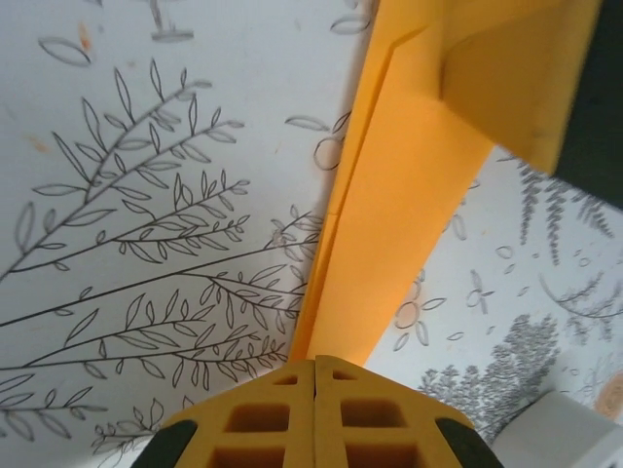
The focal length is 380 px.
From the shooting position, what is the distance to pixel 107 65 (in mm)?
70

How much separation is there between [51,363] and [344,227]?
7.2 centimetres

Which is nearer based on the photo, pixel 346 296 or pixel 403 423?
pixel 403 423

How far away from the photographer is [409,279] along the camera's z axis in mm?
117

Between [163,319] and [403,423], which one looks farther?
[163,319]

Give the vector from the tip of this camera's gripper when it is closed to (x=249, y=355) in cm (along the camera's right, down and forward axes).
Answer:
(-1.7, -0.4, 0.4)

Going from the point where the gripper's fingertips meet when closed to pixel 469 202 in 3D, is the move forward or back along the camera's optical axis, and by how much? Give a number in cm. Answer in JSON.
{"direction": "forward", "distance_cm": 3.1}

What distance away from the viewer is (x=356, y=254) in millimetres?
106

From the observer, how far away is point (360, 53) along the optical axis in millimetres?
94

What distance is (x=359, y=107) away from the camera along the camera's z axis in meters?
0.097

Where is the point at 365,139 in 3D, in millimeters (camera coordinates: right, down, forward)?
(15, -24, 100)

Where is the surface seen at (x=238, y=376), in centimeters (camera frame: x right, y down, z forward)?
(-1.7, 3.6, 9.7)

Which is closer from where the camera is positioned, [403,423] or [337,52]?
[403,423]

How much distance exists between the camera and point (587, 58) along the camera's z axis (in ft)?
0.234

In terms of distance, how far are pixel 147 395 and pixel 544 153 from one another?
103 mm

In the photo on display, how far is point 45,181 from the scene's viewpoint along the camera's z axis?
6.9cm

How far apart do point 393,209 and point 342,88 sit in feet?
0.117

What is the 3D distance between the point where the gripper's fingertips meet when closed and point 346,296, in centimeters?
2.4

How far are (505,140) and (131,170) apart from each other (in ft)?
0.269

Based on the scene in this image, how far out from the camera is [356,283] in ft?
0.353

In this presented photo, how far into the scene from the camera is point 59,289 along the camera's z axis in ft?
0.243

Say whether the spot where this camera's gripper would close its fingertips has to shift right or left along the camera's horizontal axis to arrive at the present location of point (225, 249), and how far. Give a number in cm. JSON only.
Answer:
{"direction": "left", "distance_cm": 2.1}

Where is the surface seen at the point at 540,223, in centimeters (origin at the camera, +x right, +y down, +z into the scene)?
(9.0, -0.4, 14.7)

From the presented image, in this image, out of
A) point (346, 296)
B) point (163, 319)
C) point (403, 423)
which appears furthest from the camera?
point (346, 296)

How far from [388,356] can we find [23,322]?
0.318 ft

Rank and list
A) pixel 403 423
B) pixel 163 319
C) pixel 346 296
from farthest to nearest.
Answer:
1. pixel 346 296
2. pixel 163 319
3. pixel 403 423
